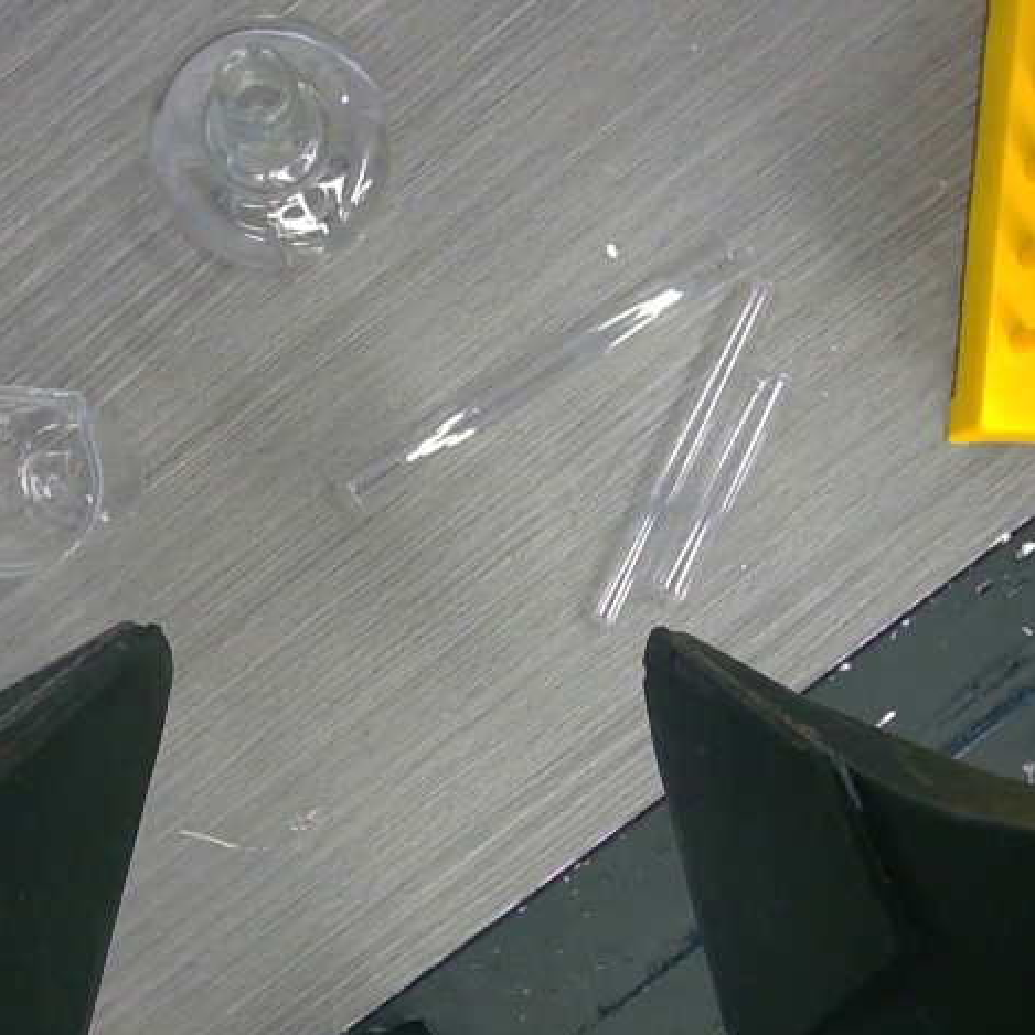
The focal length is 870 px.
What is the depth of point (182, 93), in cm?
26.8
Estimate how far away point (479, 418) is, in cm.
33.5
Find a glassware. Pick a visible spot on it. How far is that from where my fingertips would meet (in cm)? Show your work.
Where the fingertips would meet: pixel (404, 640), depth ≈ 14.9 cm
Glassware: pixel (272, 120), depth ≈ 25.2 cm
Forward = object depth - fingertip depth = 25.2 - 14.9 = 10.3 cm
Right of the fingertips ≈ -4.1 cm
Down from the fingertips ≈ -14.0 cm
Distance = √(forward² + right² + down²) = √(10.3² + (-4.1)² + (-14.0)²) = 17.9 cm
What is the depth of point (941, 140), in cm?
33.5
